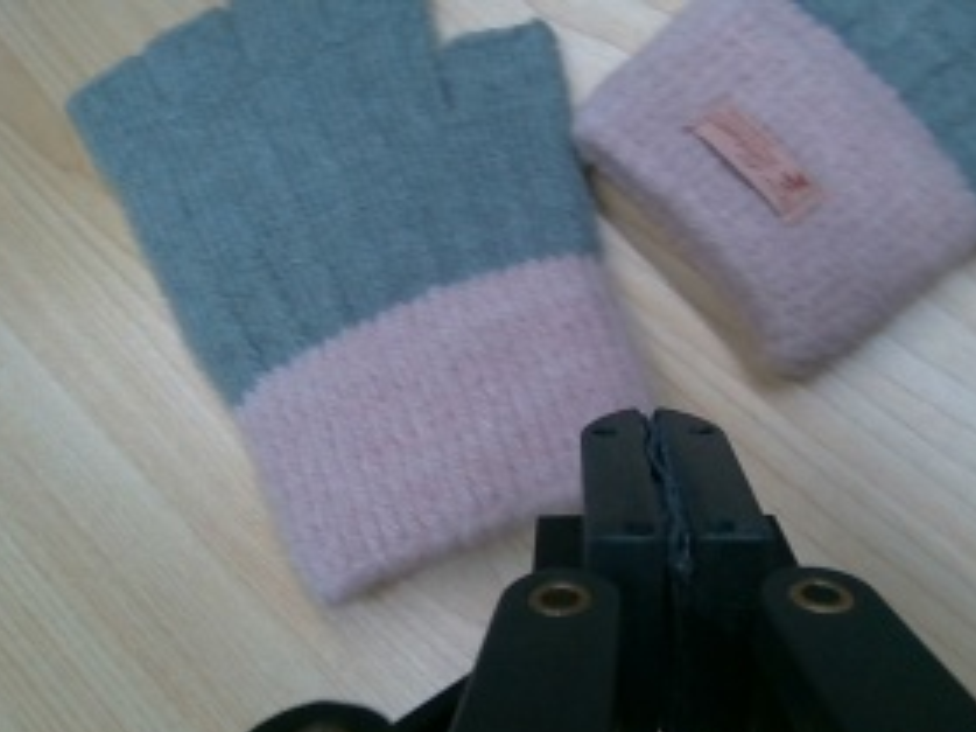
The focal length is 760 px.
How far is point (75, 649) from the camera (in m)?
0.166
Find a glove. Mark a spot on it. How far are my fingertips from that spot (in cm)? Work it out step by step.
Where the fingertips would meet: at (642, 478), depth ~ 11.2 cm
Glove: at (341, 166), depth ~ 17.2 cm
Ahead = object depth - fingertip depth = 17.2 - 11.2 = 6.0 cm
Right of the fingertips ~ -6.3 cm
Down from the fingertips ~ -6.6 cm
Distance = sqrt(ahead**2 + right**2 + down**2) = sqrt(6.0**2 + (-6.3)**2 + (-6.6)**2) = 10.9 cm
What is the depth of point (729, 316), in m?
0.166
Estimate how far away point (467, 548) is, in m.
0.161
